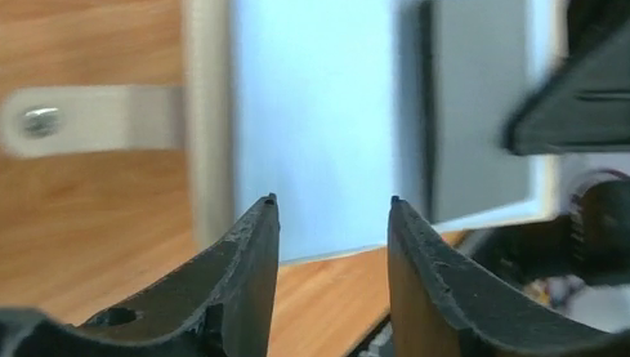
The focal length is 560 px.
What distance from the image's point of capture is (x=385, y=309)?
1.380 feet

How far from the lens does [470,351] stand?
2.31 inches

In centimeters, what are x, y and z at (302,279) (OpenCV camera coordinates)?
(-0.8, 6.5, 36.9)

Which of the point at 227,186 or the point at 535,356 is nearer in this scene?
the point at 535,356

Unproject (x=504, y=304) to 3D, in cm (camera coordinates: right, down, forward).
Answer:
(2.7, 1.8, 8.1)

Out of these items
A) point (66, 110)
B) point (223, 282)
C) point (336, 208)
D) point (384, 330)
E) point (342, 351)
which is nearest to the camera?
point (223, 282)

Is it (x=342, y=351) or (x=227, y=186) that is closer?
(x=227, y=186)

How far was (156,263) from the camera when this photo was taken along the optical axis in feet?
0.993

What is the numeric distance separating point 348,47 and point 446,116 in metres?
0.046

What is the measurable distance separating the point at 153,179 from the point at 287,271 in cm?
10.6

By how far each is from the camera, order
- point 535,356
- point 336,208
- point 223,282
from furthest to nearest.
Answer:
1. point 336,208
2. point 223,282
3. point 535,356

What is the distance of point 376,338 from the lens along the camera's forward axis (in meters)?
0.409

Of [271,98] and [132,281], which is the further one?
[132,281]

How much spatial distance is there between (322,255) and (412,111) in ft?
0.203

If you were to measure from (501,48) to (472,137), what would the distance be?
36 millimetres

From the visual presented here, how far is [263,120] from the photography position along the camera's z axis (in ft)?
0.571

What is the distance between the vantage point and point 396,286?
12.0cm

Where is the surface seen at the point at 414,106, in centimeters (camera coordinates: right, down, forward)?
(3.7, -2.7, 20.3)

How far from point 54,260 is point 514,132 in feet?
0.702

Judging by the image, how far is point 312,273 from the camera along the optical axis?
377 mm

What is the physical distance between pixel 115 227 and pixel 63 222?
0.026 m

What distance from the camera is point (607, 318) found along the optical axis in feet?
2.292

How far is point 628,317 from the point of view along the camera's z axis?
75.2 cm
